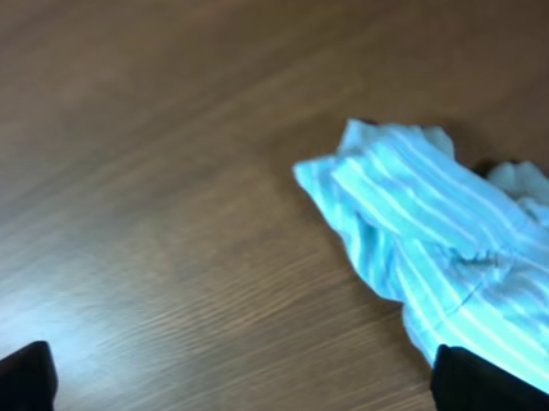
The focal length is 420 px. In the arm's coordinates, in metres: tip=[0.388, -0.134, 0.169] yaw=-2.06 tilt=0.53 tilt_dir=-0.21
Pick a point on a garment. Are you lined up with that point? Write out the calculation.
Garment: at (463, 242)
Going straight down, the gripper lands at: (298, 287)
Gap right in the image ≈ 0.085 m
Gap up in the image ≈ 0.029 m
Image right, in the arm's axes = (cos(yaw), sin(yaw)) = (cos(-2.06), sin(-2.06)) = (-0.470, -0.883)
Image up, in the arm's axes = (-sin(yaw), cos(yaw)) = (0.883, -0.470)
Move = gap right × image right + gap up × image up = 0.085 × (-0.470, -0.883) + 0.029 × (0.883, -0.470) = (-0.014, -0.089) m
Target = tip + move = (0.388, -0.134) + (-0.014, -0.089) = (0.374, -0.223) m
Distance to move = √((-0.014)² + (-0.089)²) = 0.090 m
Lined up (within 0.02 m)? 0.090 ≥ 0.02, so no
